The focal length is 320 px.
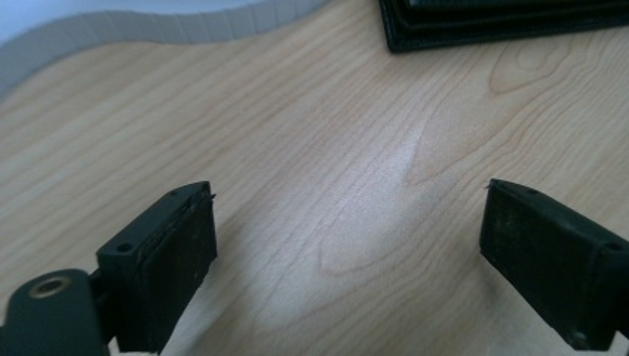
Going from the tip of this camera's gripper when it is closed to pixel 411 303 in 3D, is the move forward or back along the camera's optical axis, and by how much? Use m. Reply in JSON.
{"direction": "back", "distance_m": 0.018}

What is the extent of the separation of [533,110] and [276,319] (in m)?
0.121

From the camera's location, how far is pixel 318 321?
93 mm

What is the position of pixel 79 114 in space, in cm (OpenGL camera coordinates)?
(-9.3, 2.5, -12.6)

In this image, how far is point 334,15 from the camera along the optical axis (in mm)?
148

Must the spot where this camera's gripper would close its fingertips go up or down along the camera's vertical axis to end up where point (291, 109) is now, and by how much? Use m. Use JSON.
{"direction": "up", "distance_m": 0.033}

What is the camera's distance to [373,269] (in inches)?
3.90

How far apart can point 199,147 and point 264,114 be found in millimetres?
27

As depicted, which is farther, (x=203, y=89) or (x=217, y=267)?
(x=203, y=89)

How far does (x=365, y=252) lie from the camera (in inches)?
3.98

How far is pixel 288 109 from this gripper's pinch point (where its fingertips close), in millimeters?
41

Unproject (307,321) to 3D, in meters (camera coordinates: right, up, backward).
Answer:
(-0.002, -0.042, -0.093)

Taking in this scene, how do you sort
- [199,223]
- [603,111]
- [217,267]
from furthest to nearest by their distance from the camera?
1. [603,111]
2. [217,267]
3. [199,223]

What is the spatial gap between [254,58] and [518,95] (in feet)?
0.356

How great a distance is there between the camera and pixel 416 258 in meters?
0.100

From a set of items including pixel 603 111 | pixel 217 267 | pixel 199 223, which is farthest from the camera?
pixel 603 111

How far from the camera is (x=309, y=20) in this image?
0.481 feet

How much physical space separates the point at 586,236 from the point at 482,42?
0.107 meters

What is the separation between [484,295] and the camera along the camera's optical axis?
0.095m

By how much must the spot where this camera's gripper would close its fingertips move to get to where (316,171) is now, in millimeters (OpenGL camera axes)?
(-9, 9, -1)

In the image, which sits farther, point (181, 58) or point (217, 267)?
point (181, 58)

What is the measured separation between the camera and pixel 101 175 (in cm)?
11.4

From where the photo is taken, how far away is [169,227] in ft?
0.223

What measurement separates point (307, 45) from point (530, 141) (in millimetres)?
96

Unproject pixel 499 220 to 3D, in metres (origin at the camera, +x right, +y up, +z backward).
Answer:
(0.047, -0.011, -0.080)

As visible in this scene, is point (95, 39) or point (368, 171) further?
point (95, 39)

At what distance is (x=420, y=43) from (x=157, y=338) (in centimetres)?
13.3
